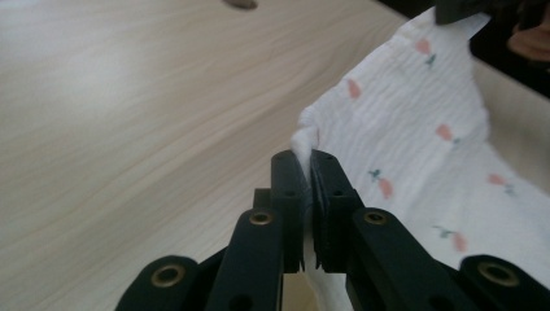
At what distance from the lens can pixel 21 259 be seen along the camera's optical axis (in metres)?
0.145

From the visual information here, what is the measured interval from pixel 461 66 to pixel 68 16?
380 millimetres

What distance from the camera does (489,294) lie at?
0.173ft

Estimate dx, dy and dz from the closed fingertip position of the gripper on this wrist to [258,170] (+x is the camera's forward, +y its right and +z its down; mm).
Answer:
(101, -22, 4)

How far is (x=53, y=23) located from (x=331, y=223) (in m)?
0.318

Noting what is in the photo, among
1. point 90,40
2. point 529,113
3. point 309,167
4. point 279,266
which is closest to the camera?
point 279,266

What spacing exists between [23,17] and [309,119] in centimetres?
28.6

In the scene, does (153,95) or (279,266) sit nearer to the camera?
(279,266)

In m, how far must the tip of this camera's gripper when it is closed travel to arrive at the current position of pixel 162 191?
0.112

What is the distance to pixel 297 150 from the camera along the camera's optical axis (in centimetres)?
12.4

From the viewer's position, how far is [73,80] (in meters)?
0.224

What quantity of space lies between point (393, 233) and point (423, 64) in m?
0.233

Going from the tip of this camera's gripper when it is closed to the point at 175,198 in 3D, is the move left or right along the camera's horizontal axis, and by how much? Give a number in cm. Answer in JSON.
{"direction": "left", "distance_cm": 7.5}

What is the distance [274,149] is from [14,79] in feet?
0.668

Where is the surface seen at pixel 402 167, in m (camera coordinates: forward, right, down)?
(0.239, 0.109, 0.010)

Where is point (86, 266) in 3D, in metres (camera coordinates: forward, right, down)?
(0.149, -0.101, 0.059)

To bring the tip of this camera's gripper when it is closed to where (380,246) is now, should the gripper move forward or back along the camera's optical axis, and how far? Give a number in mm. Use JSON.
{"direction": "back", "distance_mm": 52}

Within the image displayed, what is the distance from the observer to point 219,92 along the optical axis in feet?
0.842

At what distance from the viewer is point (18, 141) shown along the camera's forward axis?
18.3cm

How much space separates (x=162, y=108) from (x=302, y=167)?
0.523ft

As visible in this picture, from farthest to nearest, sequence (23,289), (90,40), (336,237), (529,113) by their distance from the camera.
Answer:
(529,113), (90,40), (23,289), (336,237)

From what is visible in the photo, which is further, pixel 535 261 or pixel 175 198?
pixel 535 261

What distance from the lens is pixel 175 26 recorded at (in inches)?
11.91

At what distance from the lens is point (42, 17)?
0.260m

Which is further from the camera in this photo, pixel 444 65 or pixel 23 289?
pixel 444 65

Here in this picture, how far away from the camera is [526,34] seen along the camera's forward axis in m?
0.264

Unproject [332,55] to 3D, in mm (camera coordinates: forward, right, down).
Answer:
(346, 71, -124)
